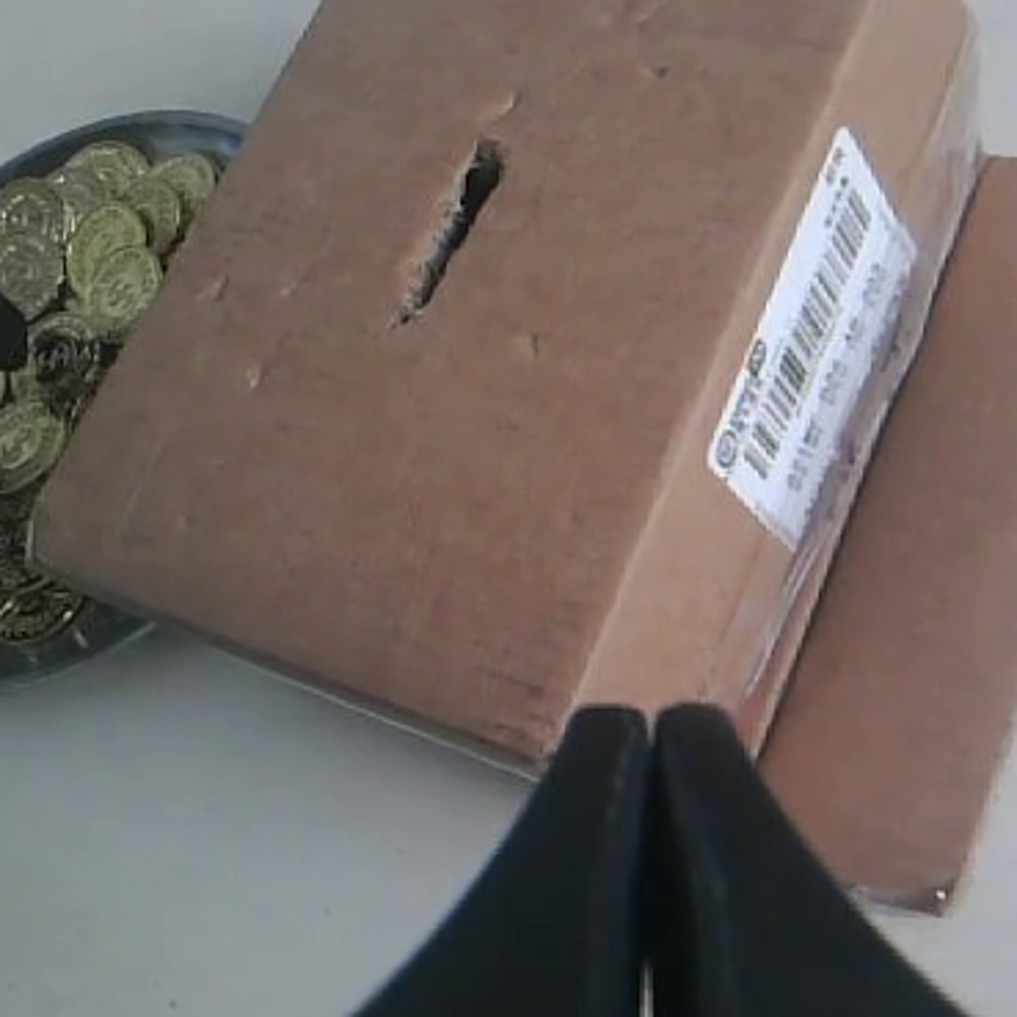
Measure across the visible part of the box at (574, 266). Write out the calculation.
Actual size ≈ 15.6 cm
Edges: (249, 141), (892, 389)
Size in pixels = √((892 − 249)² + (389 − 141)²) = 689 px
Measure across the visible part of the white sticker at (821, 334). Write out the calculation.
Actual size ≈ 7.4 cm
Edges: (752, 508), (880, 188)
Size in pixels = √((880 − 752)² + (508 − 188)²) = 345 px
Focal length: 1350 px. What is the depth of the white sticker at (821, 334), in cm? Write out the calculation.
Distance = focal length × actual size / size in pixels = 1350 × 7.4 / 345 = 29.0 cm
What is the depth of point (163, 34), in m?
0.509
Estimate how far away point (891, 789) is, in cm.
30.7
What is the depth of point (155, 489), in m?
0.275
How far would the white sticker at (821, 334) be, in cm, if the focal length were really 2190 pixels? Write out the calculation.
Distance = focal length × actual size / size in pixels = 2190 × 7.4 / 345 = 47.0 cm
